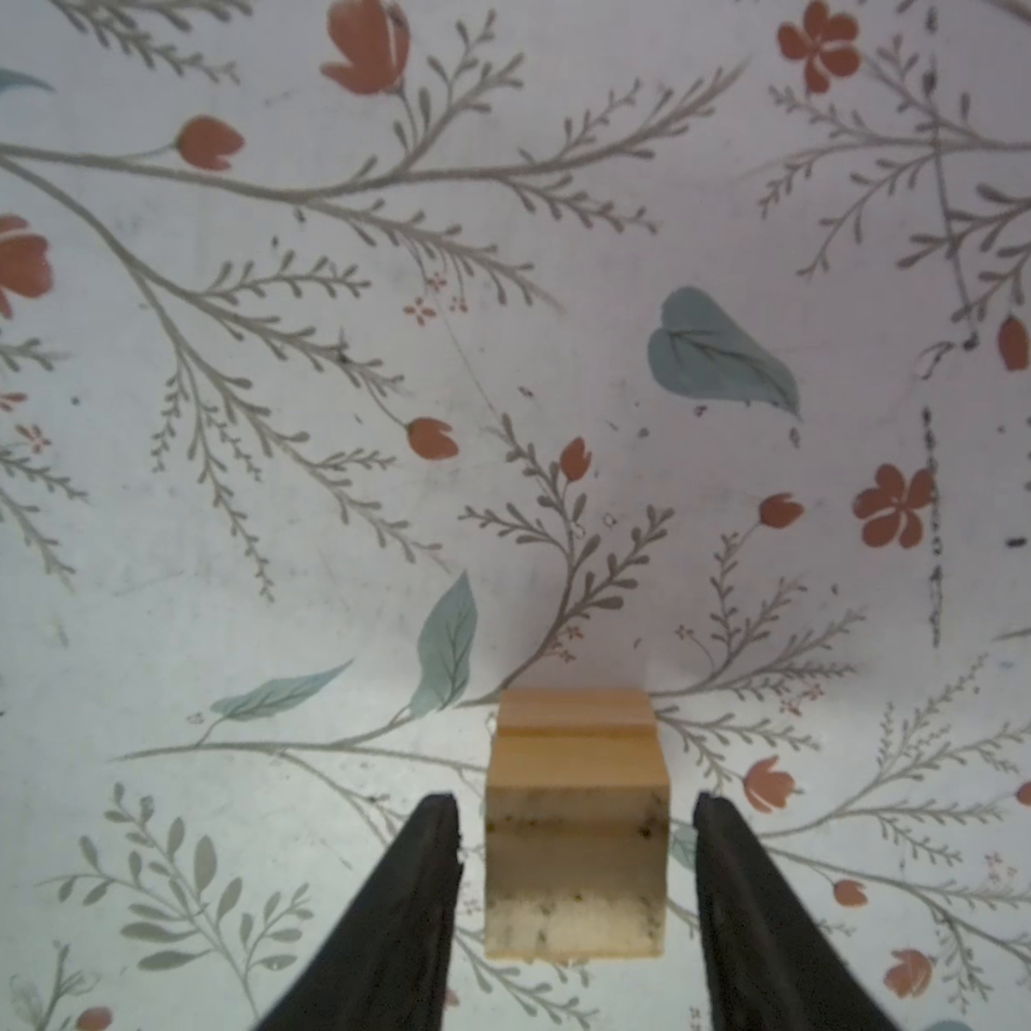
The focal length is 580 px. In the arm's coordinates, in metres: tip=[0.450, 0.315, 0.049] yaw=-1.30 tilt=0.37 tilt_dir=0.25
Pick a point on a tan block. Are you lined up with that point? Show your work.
Tan block: at (575, 893)
Going straight down, the gripper lands at: (571, 833)
Offset right in the picture ≈ 0.001 m
Offset up in the picture ≈ -0.008 m
Picture right, in the arm's axes = (cos(yaw), sin(yaw)) = (cos(-1.30), sin(-1.30)) = (0.267, -0.964)
Picture up, in the arm's axes = (-sin(yaw), cos(yaw)) = (0.964, 0.267)
Move = offset right * picture right + offset up * picture up = 0.001 * (0.267, -0.964) + (-0.008) * (0.964, 0.267) = (-0.007, -0.003) m
New position = tip + move = (0.450, 0.315) + (-0.007, -0.003) = (0.443, 0.312) m
Distance to move = sqrt((-0.007)^2 + (-0.003)^2) = 0.008 m
Lined up (within 0.02 m)? 0.008 < 0.02, so yes
